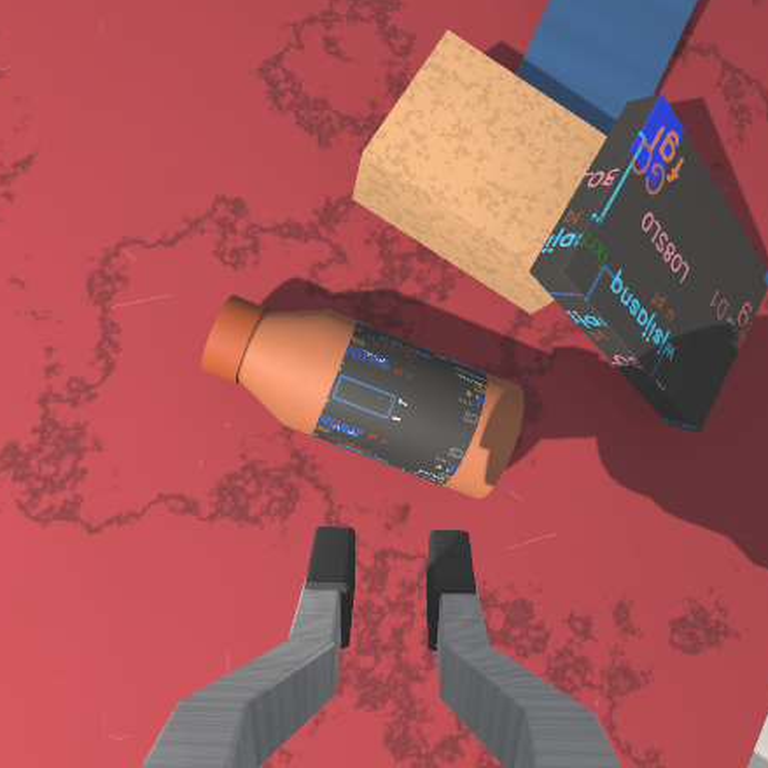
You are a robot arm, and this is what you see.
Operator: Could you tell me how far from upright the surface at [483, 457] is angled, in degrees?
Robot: 65
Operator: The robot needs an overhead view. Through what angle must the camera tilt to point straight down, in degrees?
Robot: 10
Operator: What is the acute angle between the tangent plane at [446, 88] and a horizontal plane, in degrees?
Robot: 0
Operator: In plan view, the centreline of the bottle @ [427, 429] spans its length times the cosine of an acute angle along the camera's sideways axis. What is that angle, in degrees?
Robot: 21
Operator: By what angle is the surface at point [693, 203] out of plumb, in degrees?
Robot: 61
